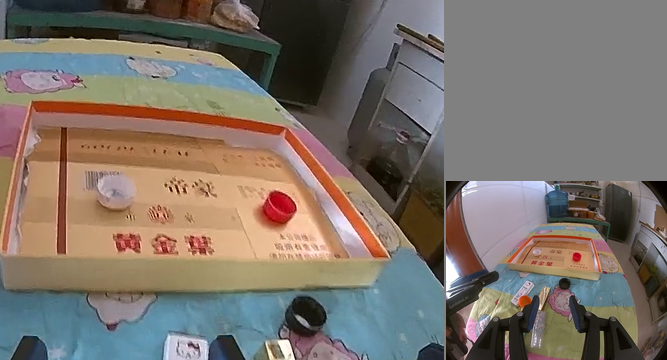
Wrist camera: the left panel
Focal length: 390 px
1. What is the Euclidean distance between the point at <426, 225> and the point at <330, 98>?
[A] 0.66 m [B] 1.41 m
B
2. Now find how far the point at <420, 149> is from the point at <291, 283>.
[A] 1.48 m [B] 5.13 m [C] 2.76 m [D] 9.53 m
A
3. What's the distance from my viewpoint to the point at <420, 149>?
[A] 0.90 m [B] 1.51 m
B
